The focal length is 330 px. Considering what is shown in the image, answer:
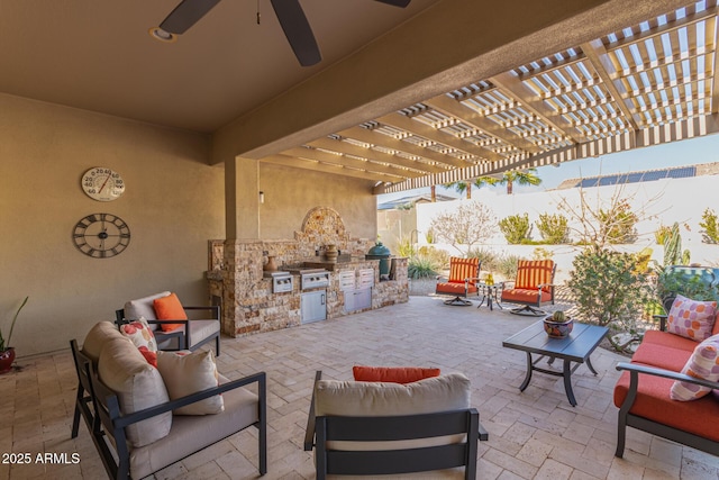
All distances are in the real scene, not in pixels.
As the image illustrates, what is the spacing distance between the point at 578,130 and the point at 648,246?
4925 millimetres

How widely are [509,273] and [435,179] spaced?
13.1ft

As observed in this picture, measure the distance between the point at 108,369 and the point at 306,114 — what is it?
2965mm

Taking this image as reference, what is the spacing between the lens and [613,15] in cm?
193

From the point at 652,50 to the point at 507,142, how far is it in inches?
84.3

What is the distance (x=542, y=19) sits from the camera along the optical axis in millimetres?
2027

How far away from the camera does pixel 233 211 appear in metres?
5.15

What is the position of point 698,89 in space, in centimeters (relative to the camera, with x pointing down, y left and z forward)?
(-177, -397, 391)

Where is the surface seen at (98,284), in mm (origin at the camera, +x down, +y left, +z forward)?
(627, 3647, 4648)

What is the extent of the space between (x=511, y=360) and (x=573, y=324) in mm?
802

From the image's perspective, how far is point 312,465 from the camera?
214 centimetres

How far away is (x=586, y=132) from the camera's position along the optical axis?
5281 mm

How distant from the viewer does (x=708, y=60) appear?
130 inches

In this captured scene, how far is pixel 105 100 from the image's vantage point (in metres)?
4.18

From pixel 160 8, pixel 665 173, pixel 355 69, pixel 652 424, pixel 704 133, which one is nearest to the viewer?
pixel 652 424

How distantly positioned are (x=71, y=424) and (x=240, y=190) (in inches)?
132

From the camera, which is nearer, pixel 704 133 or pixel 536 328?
pixel 536 328

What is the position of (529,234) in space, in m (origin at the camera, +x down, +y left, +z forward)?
(-0.18, -5.38, 10.53)

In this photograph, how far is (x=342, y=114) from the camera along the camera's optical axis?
334 cm

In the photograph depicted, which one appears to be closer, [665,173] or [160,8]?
[160,8]

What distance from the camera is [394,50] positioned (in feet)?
9.29

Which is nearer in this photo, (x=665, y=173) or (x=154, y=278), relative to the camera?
(x=154, y=278)

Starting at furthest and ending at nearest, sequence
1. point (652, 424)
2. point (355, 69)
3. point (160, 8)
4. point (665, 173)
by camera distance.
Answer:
1. point (665, 173)
2. point (355, 69)
3. point (160, 8)
4. point (652, 424)
